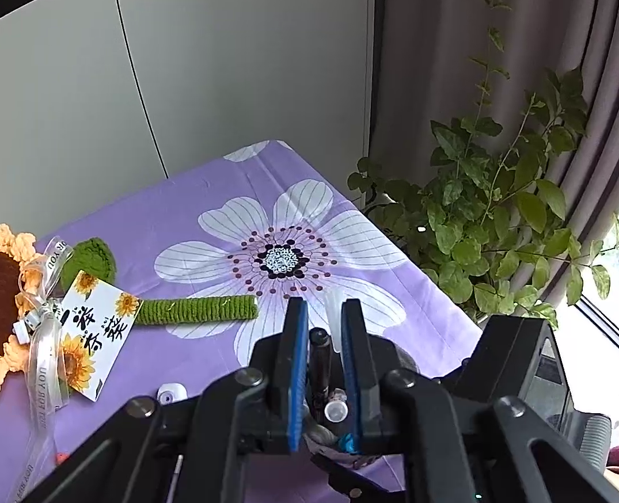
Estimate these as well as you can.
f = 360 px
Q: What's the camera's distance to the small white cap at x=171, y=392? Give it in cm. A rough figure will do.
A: 26 cm.
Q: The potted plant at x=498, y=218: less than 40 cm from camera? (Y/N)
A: N.
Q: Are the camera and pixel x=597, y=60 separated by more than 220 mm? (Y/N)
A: Y.
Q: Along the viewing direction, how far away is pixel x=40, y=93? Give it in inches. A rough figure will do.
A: 17 in.
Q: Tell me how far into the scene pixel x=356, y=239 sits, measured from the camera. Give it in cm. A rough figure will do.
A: 38 cm.
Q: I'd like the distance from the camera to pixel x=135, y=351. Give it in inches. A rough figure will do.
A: 12 in.
